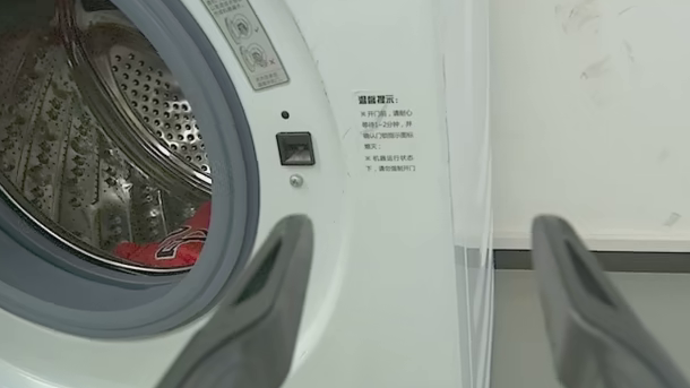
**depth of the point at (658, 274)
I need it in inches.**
about 37.1 in

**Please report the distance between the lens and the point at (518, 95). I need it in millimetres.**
about 898 mm

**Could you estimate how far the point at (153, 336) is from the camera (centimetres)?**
about 48.9 cm

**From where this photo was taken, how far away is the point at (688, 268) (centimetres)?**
about 91.7 cm

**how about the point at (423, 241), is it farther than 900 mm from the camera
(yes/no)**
no

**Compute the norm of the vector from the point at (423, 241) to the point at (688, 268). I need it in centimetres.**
about 80.2 cm

